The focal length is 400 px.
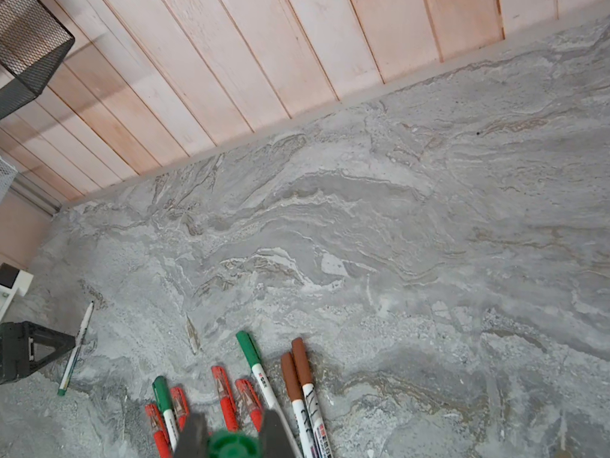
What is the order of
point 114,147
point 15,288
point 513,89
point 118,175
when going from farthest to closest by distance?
point 118,175 → point 114,147 → point 15,288 → point 513,89

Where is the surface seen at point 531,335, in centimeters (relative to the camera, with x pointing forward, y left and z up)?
(33.3, -15.8, -7.1)

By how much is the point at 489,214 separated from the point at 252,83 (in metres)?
0.358

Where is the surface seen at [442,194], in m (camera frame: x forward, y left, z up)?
(0.421, -0.128, 0.033)

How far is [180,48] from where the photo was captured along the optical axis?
21.25 inches

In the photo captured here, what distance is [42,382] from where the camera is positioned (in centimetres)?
55.4

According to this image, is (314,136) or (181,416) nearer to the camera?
(181,416)

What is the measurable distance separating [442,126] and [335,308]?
21.8cm

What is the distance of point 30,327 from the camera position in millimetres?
491

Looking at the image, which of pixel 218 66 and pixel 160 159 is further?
pixel 160 159

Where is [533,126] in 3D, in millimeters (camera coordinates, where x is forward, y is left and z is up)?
(414, -205, 91)

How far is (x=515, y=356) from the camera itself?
32.9cm

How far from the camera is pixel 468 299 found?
0.362 m

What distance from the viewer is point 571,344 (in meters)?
0.320

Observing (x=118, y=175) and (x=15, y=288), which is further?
(x=118, y=175)

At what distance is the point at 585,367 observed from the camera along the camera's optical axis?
311 millimetres

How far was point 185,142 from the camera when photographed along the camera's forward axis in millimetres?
682

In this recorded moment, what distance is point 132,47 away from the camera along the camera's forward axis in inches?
21.30

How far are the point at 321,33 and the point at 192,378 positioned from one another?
0.423 m

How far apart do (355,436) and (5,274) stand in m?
0.489

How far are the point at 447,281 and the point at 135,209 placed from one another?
0.517 m

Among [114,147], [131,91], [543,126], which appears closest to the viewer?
[543,126]

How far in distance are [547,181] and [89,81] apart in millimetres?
619
